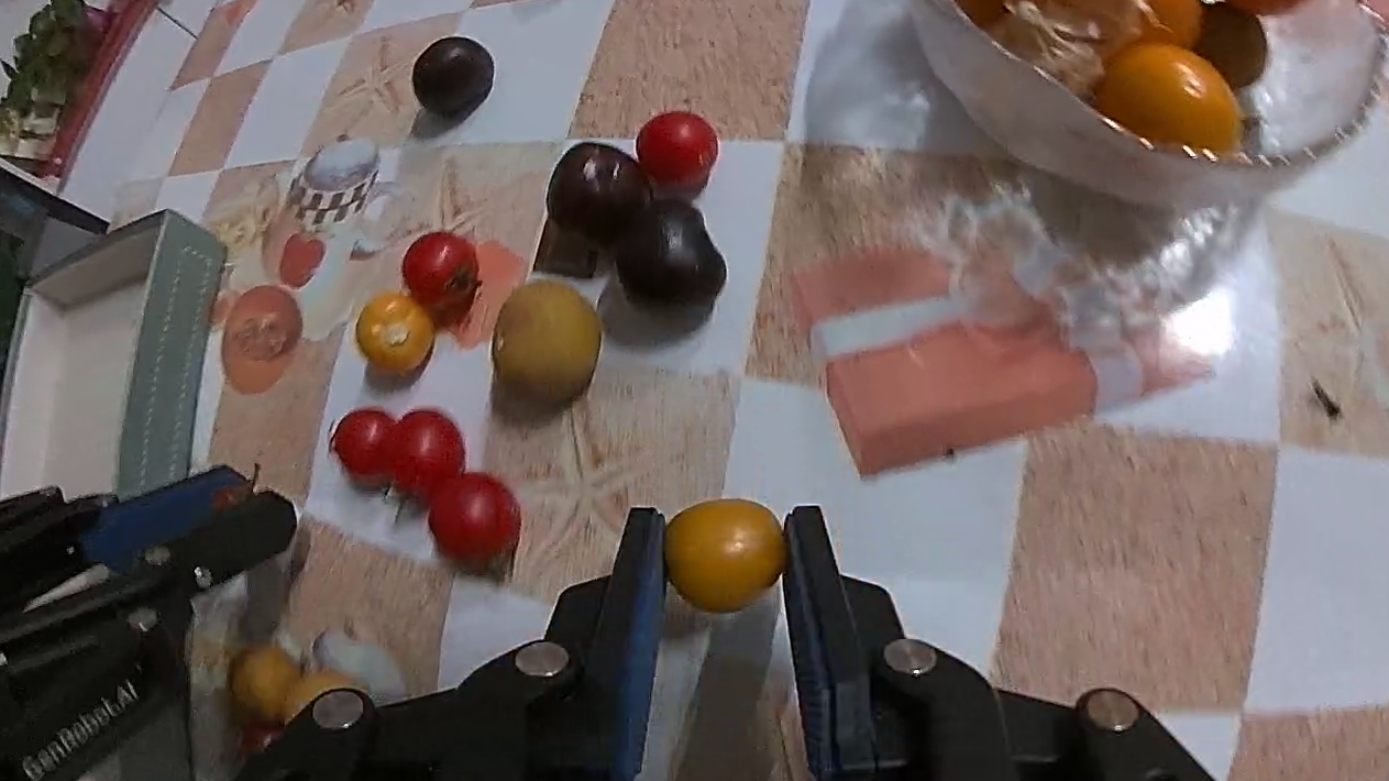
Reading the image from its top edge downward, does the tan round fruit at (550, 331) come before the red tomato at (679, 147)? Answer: no
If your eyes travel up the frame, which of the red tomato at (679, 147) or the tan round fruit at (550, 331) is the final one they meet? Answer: the red tomato
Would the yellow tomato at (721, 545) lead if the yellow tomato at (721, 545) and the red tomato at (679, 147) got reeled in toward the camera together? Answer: yes
